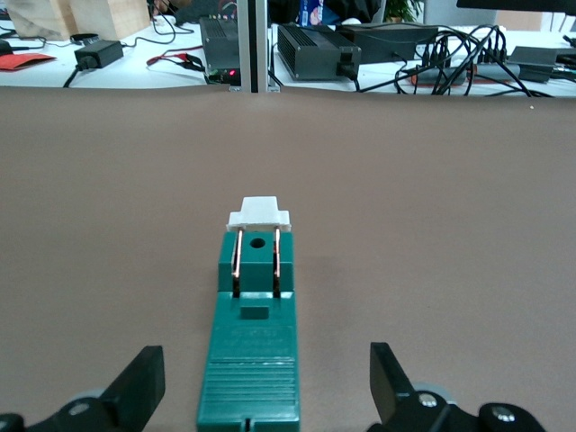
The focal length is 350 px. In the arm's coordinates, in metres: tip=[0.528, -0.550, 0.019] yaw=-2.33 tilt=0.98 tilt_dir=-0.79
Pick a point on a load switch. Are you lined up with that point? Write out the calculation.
Load switch: pixel (255, 355)
Where the gripper would land, going straight down: (268, 351)
Offset right in the image ≈ -0.006 m
Offset up in the image ≈ -0.002 m
Image right, in the arm's axes = (cos(yaw), sin(yaw)) = (cos(-2.33), sin(-2.33)) = (-0.688, -0.725)
Image up, in the arm's axes = (-sin(yaw), cos(yaw)) = (0.725, -0.688)
Move = offset right × image right + offset up × image up = -0.006 × (-0.688, -0.725) + (-0.002) × (0.725, -0.688) = (0.003, 0.006) m
Goal = tip + move = (0.528, -0.550) + (0.003, 0.006) = (0.531, -0.544) m
Distance to move = √(0.003² + 0.006²) = 0.007 m
Lined up (within 0.02 m)? 0.007 < 0.02, so yes
